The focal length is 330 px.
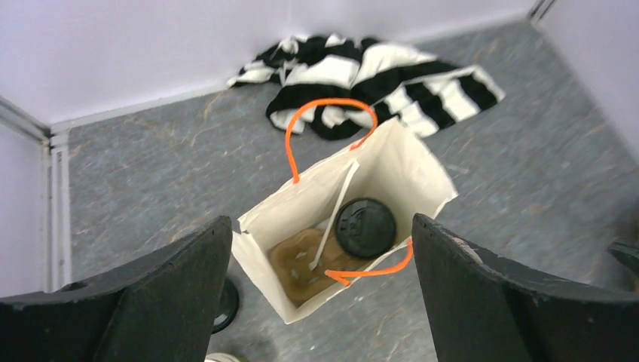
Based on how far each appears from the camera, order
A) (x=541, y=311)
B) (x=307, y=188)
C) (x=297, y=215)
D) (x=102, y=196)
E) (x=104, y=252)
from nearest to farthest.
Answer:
(x=541, y=311) → (x=307, y=188) → (x=297, y=215) → (x=104, y=252) → (x=102, y=196)

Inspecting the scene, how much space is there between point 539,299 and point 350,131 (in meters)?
0.613

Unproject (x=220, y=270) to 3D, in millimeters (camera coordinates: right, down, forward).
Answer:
(-42, 36, 132)

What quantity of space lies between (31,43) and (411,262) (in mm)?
733

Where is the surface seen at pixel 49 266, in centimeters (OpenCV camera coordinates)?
(-49.0, 15.0, 57.4)

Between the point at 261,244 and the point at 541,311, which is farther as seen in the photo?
the point at 261,244

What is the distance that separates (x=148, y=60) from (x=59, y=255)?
15.37 inches

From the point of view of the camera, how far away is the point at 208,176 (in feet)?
2.079

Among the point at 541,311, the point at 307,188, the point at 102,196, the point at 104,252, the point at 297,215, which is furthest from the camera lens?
the point at 102,196

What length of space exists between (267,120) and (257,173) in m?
0.121

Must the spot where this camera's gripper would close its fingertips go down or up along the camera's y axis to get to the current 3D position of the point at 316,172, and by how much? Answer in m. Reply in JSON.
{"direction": "up", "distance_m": 0.030}

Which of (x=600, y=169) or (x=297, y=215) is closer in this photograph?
(x=297, y=215)

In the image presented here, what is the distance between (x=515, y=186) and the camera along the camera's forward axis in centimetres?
63.2

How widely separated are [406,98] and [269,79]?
0.297 m

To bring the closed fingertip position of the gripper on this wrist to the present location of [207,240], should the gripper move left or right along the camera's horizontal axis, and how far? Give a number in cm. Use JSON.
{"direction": "left", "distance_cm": 4.1}

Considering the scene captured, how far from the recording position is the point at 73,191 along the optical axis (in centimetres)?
62.0

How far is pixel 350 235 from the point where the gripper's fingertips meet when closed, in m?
0.312

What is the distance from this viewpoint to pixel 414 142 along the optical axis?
0.367 m

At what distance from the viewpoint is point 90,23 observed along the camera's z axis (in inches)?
20.76

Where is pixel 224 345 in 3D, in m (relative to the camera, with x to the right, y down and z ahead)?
(-0.162, 0.266, 0.526)

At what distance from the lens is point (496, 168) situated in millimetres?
645

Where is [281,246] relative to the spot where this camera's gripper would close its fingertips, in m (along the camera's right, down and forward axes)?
(-0.070, 0.089, 0.394)

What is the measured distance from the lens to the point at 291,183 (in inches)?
13.63

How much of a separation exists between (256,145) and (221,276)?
1.784ft

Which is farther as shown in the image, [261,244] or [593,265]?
[593,265]

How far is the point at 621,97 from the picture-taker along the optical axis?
2.254 feet

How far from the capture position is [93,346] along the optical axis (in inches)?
2.39
